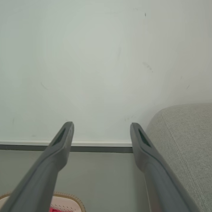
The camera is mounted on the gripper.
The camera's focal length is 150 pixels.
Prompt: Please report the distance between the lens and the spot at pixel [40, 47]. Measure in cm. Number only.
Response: 54.6

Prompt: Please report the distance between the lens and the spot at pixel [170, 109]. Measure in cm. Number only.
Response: 44.9

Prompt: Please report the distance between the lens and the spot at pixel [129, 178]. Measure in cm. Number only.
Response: 60.5

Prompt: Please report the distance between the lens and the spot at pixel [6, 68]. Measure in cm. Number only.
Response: 59.0

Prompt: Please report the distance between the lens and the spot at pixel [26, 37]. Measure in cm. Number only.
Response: 53.3

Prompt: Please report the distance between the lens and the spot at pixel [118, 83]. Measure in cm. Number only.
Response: 58.3

